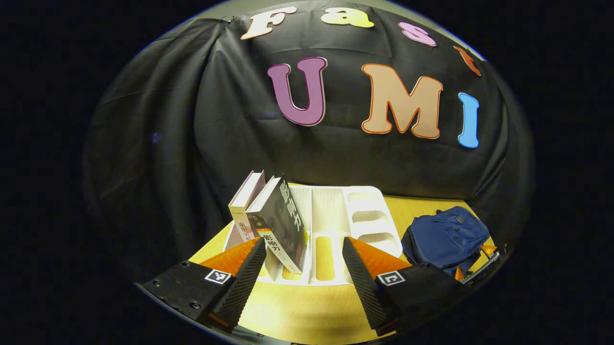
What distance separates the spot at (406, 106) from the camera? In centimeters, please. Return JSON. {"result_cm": 39.9}
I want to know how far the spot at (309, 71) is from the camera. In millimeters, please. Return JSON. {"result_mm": 421}
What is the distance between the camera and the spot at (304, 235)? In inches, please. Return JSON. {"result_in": 16.1}
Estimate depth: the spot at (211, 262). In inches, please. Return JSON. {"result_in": 3.1}
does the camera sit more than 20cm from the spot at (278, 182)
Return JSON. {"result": true}
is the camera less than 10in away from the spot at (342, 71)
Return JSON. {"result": false}
